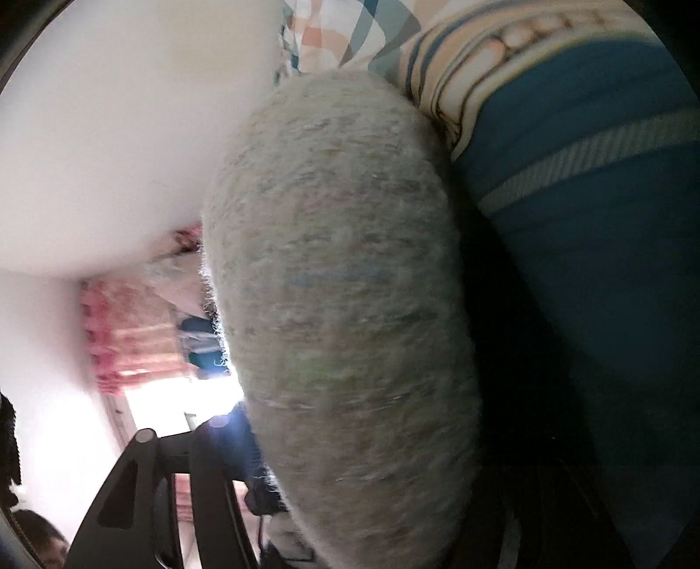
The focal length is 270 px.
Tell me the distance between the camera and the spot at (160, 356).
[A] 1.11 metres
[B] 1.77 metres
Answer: B
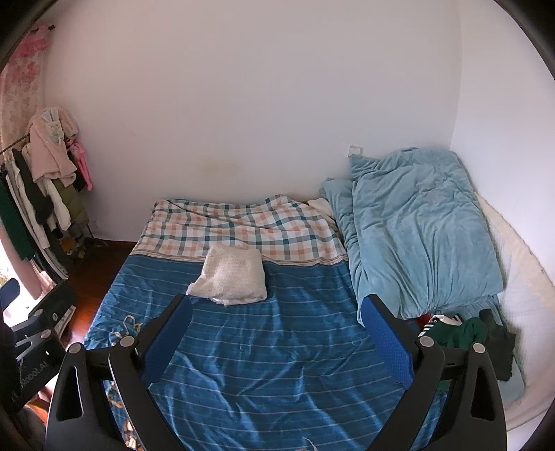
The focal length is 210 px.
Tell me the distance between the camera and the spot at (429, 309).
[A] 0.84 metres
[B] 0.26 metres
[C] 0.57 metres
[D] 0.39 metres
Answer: A
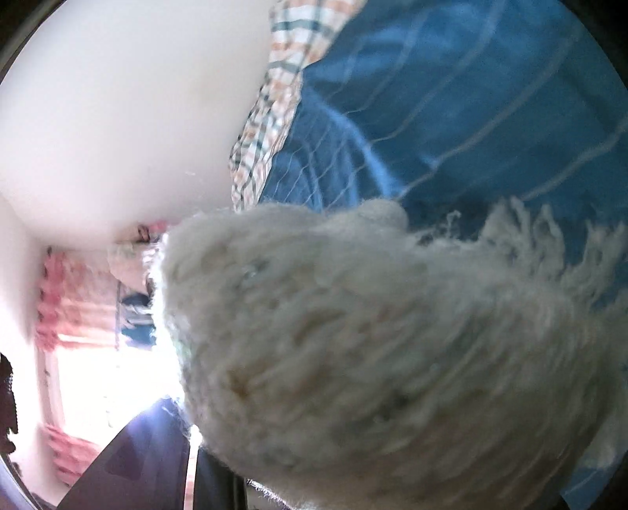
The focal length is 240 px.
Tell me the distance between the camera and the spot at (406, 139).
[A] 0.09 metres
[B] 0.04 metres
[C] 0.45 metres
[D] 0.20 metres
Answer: D
